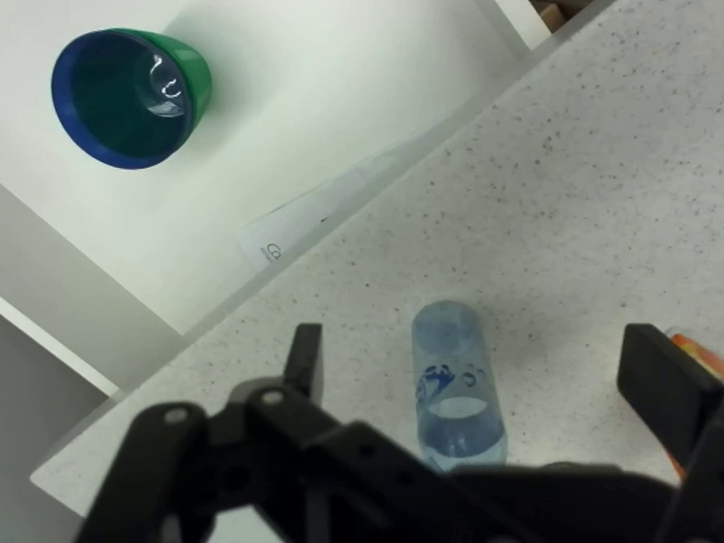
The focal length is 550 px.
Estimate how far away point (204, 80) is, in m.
0.376
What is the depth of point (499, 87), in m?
0.250
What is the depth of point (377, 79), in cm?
39.4
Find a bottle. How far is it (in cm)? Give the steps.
Location: (461, 434)
Opposite edges: (416, 389), (492, 380)
Size in pixels = √((492 - 416)² + (389 - 380)²) = 77 px
Real size ≈ 3.4 cm
Depth = focal length × real size / size in pixels = 550 × 3.4 / 77 = 24.3 cm
